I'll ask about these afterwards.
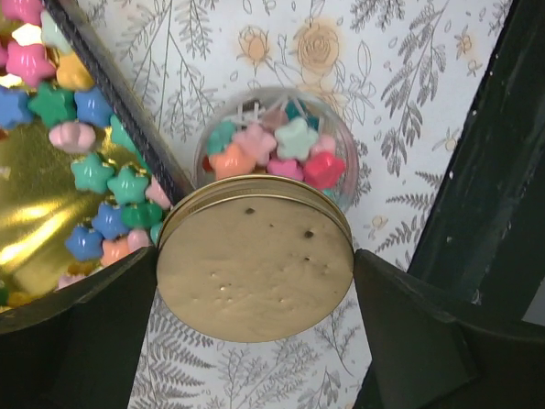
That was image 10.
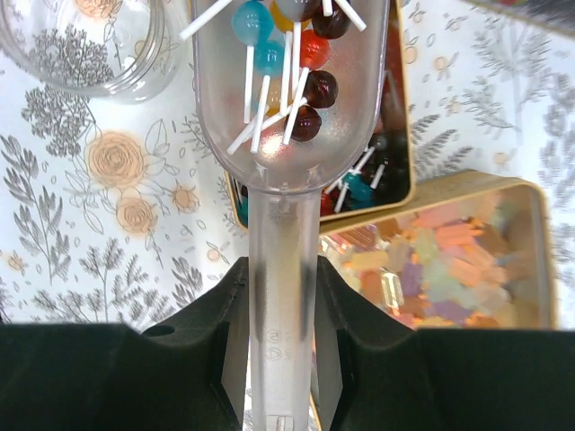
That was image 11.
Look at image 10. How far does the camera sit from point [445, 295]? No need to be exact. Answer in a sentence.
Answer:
The depth is 10 cm.
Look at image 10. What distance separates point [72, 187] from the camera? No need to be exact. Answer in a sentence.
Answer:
I'd say 22 cm.
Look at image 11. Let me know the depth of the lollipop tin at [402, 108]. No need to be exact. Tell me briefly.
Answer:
Somewhere near 23 cm.
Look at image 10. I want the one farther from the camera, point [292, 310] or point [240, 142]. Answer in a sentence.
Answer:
Point [240, 142] is further.
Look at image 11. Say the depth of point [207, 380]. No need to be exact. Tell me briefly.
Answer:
6 cm or so.
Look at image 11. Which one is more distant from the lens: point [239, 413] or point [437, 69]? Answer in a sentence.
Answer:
The farther one is point [437, 69].
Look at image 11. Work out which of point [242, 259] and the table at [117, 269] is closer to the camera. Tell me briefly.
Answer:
Should be point [242, 259].
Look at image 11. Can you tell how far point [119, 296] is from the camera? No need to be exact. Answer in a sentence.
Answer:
It's roughly 27 cm from the lens.
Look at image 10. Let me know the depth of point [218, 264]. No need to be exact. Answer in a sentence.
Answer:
The depth is 14 cm.
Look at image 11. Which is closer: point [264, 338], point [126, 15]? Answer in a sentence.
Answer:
It's point [264, 338].
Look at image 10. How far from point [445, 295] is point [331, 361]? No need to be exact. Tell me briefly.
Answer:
Estimated: 23 cm.
